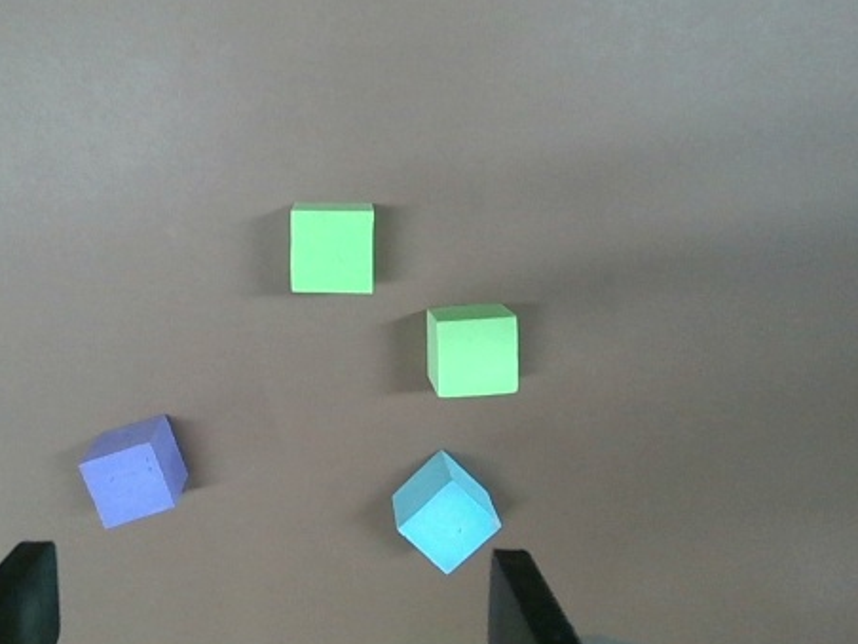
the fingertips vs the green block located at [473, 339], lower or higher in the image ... Lower.
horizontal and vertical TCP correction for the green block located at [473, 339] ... Right: 12 centimetres, up: 1 centimetre.
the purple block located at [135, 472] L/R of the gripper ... Left.
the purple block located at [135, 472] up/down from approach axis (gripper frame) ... The gripper should go 10 centimetres down.
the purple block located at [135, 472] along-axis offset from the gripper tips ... 40 centimetres.
